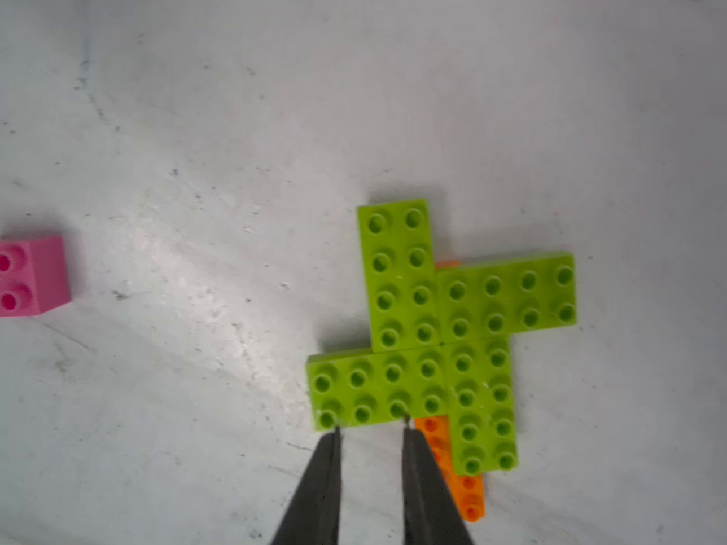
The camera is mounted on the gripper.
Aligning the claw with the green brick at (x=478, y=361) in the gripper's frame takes 0.046 metres right and 0.038 metres down.
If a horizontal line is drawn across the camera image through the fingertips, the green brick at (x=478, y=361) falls above it.
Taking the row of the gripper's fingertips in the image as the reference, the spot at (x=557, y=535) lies below it.
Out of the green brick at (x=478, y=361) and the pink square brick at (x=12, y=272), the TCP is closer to the green brick.
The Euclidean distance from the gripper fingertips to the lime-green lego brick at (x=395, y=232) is 0.090 metres.
